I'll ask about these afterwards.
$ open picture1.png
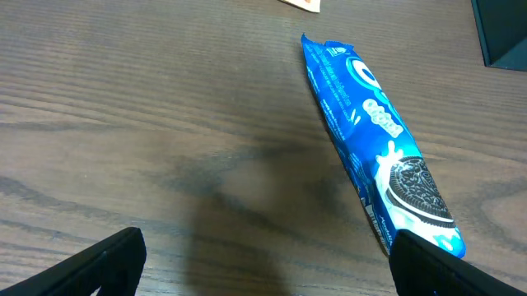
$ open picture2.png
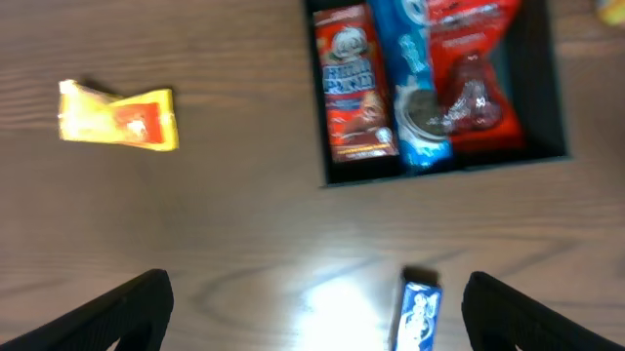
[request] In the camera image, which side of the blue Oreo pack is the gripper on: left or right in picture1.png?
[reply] Left.
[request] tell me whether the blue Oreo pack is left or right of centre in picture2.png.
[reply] Right.
